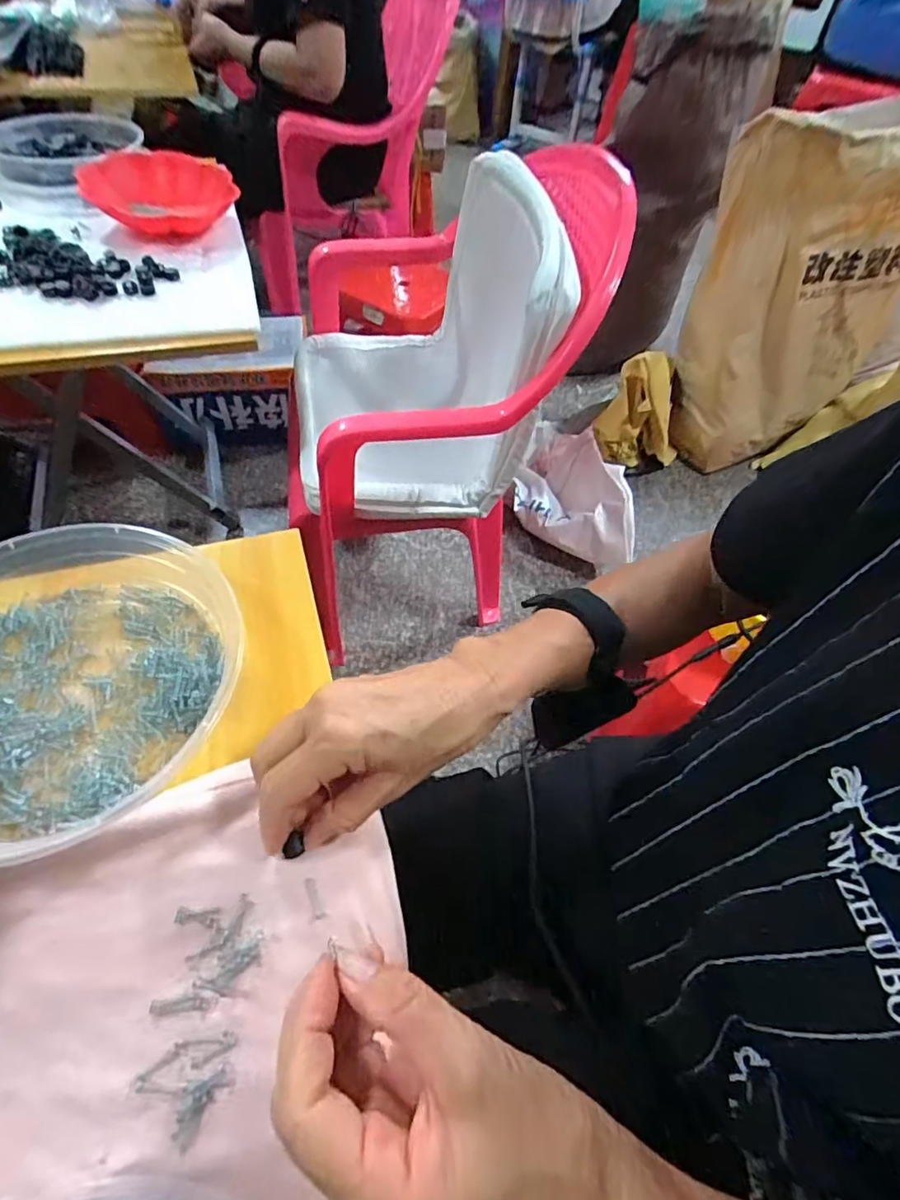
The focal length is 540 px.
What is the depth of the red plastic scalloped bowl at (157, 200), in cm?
78.2
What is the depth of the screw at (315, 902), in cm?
27.8
